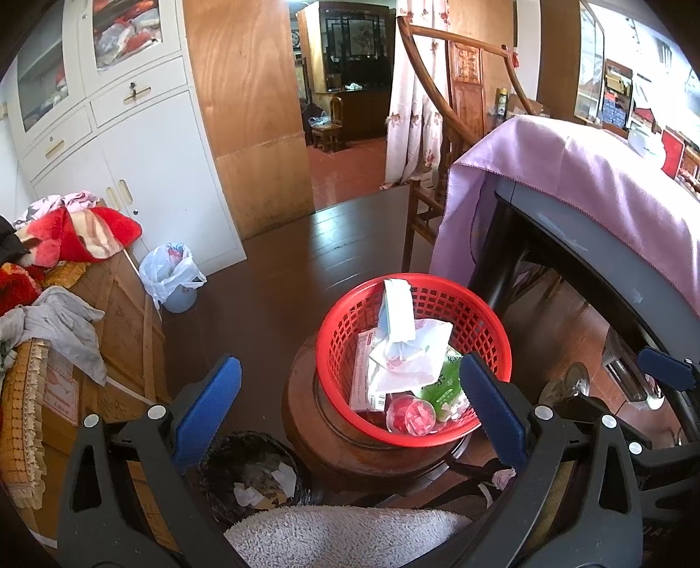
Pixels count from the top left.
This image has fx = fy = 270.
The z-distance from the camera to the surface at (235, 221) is 143.8 centimeters.
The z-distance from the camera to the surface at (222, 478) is 47.9 centimeters.
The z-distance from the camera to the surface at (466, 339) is 31.6 centimeters.
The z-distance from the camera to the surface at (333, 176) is 218.0 centimeters.
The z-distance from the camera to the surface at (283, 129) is 127.8 centimeters.
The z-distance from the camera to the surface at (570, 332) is 86.4 centimeters.
